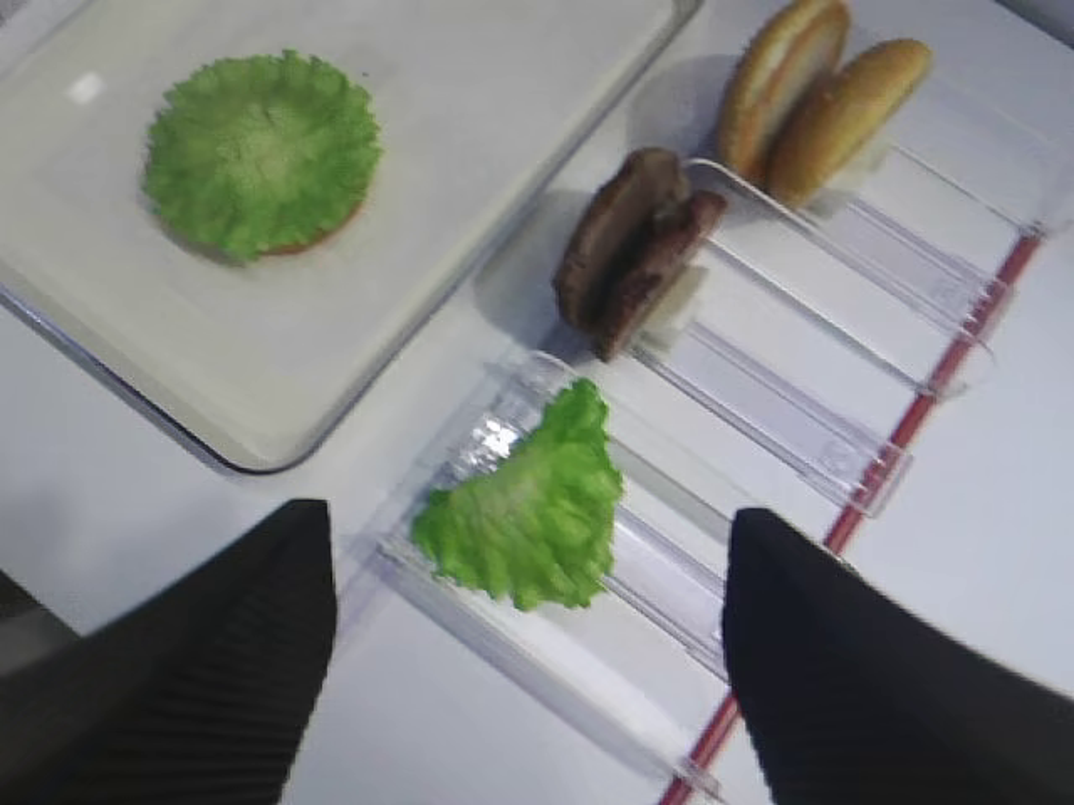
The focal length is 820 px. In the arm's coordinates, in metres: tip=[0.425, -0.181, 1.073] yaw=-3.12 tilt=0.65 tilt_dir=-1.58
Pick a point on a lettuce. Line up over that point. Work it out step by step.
Lettuce: pixel (521, 532)
Going straight down, the gripper lands at: (523, 583)
Gap right in the image: about -0.001 m
Gap up in the image: about 0.020 m
Image right, in the arm's axes = (cos(yaw), sin(yaw)) = (cos(-3.12), sin(-3.12)) = (-1.000, -0.022)
Image up, in the arm's axes = (-sin(yaw), cos(yaw)) = (0.022, -1.000)
Move = gap right * image right + gap up * image up = -0.001 * (-1.000, -0.022) + 0.020 * (0.022, -1.000) = (0.001, -0.020) m
Goal = tip + move = (0.425, -0.181) + (0.001, -0.020) = (0.426, -0.201) m
Distance to move = sqrt(0.001^2 + (-0.020)^2) = 0.02002 m
Lined up already (within 0.02 m)? 0.02002 >= 0.02, so no
